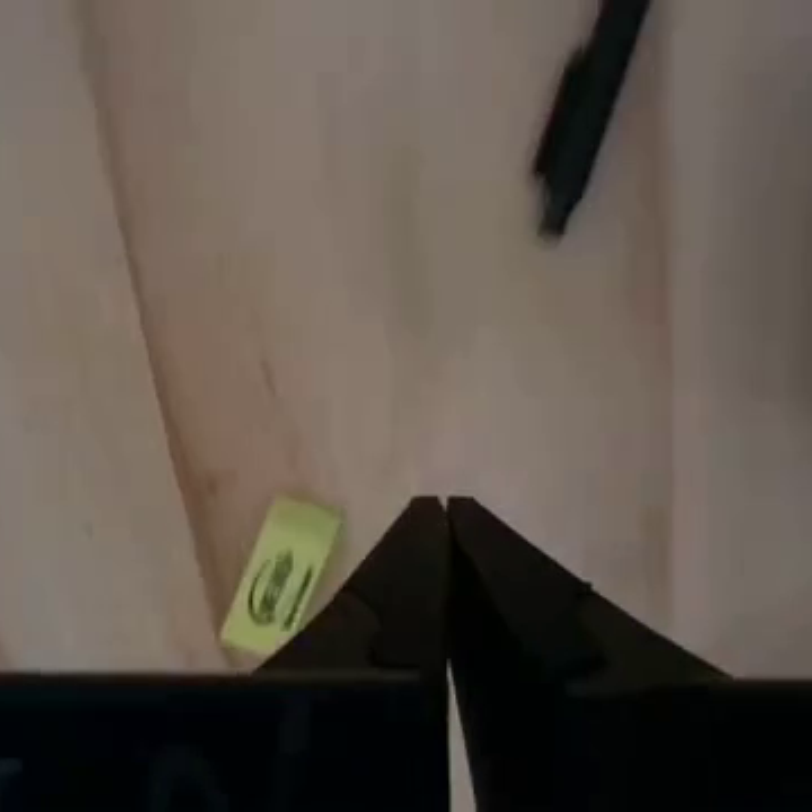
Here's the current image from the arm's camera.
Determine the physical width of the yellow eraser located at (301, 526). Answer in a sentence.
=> The yellow eraser located at (301, 526) has a width of 2.0 centimetres.
